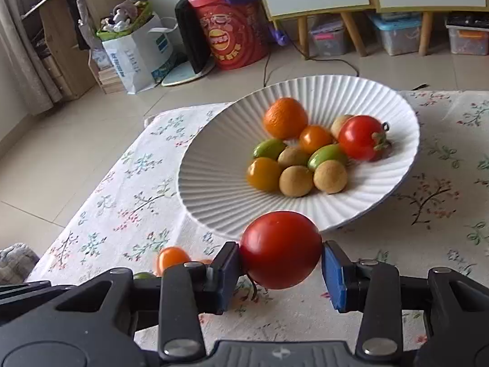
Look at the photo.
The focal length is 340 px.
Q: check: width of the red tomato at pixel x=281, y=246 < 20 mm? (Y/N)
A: N
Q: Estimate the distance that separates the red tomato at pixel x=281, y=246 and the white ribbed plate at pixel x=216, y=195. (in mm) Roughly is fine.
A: 148 mm
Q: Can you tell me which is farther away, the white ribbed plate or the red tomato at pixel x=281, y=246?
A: the white ribbed plate
